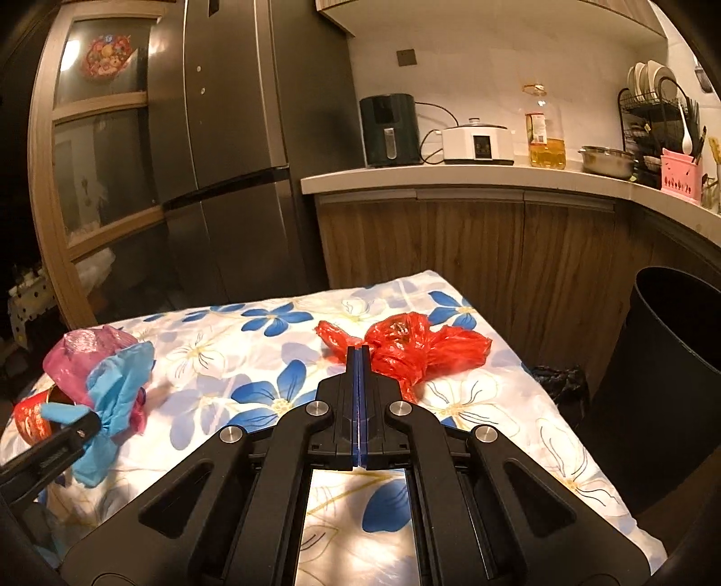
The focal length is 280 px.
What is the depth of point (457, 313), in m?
0.320
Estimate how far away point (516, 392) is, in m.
0.191
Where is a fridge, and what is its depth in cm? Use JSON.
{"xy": [235, 149], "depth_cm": 68.0}
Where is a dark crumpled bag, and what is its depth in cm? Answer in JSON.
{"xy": [559, 379], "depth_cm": 56.5}
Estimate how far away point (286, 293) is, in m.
0.853
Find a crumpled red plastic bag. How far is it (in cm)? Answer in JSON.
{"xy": [419, 347], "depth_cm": 20.0}
